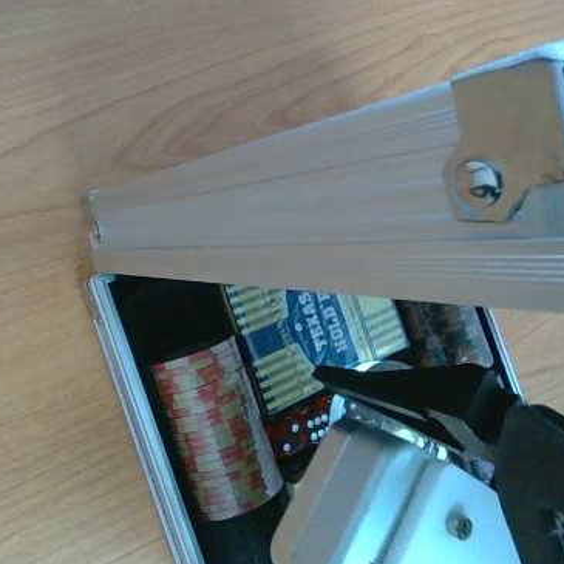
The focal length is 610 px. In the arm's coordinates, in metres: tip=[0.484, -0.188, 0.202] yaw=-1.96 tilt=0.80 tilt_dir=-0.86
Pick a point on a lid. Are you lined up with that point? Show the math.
Lid: pixel (377, 204)
Spot straight below the gripper: (36, 406)
Gap right in the picture ~ 0.018 m
Gap up in the picture ~ 0.036 m
Picture right, in the arm's axes = (cos(yaw), sin(yaw)) = (cos(-1.96), sin(-1.96)) = (-0.379, -0.925)
Picture up, in the arm's axes = (-sin(yaw), cos(yaw)) = (0.925, -0.379)
Move = gap right * picture right + gap up * picture up = 0.018 * (-0.379, -0.925) + 0.036 * (0.925, -0.379) = (0.026, -0.030) m
Goal = tip + move = (0.484, -0.188) + (0.026, -0.030) = (0.510, -0.218) m
Length of the move = sqrt(0.026**2 + (-0.030)**2) = 0.040 m
Lined up (within 0.02 m)? 0.040 >= 0.02, so no
